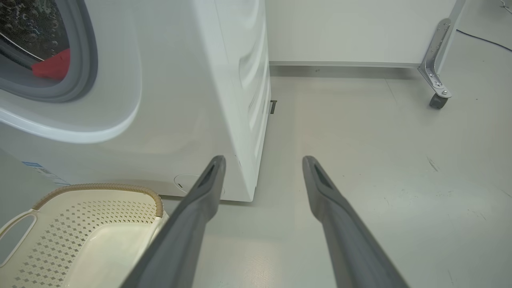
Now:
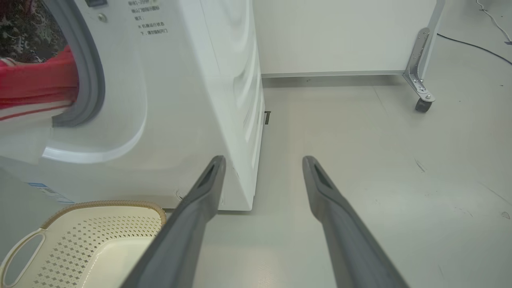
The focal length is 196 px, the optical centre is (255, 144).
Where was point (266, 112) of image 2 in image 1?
[272, 101]
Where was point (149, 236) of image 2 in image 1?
[146, 222]
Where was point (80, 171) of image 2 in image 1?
[74, 152]
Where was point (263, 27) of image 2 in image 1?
[273, 10]
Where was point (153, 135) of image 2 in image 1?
[149, 114]
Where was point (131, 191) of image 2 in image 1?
[127, 175]
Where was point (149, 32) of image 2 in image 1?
out of view
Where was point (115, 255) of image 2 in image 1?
[109, 239]
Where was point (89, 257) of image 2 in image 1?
[82, 240]
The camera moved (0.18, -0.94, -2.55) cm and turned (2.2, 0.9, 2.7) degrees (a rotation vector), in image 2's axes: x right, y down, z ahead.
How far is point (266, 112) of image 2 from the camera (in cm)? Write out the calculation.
Match in image 1: (272, 101)
Lens distortion: small
Without the rotation = (272, 101) rotated by (-2.2, -0.9, -2.7) degrees = (267, 108)
Disparity in y = 108 - 112 = -4 px, too small to triangulate
Estimated depth ≈ 74.2 cm
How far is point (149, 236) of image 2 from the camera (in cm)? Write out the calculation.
Match in image 1: (146, 222)
Lens distortion: small
Without the rotation = (146, 222) rotated by (-2.2, -0.9, -2.7) degrees = (144, 237)
Disparity in x = 144 - 149 = -5 px, too small to triangulate
Estimated depth ≈ 43.5 cm
